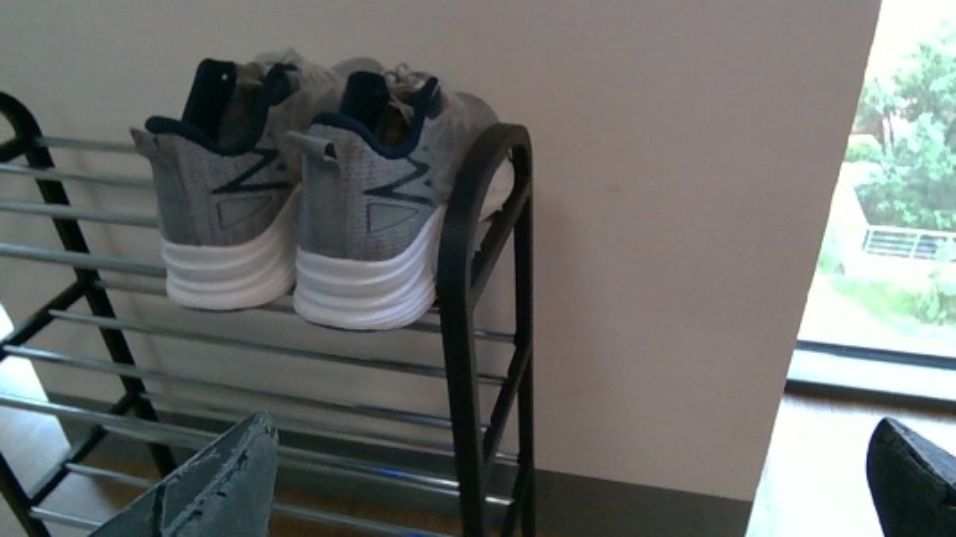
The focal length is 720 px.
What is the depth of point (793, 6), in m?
0.531
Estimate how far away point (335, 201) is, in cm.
38.5
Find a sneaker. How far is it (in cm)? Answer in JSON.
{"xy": [384, 156], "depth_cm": 37.8}
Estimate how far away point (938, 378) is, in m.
1.149
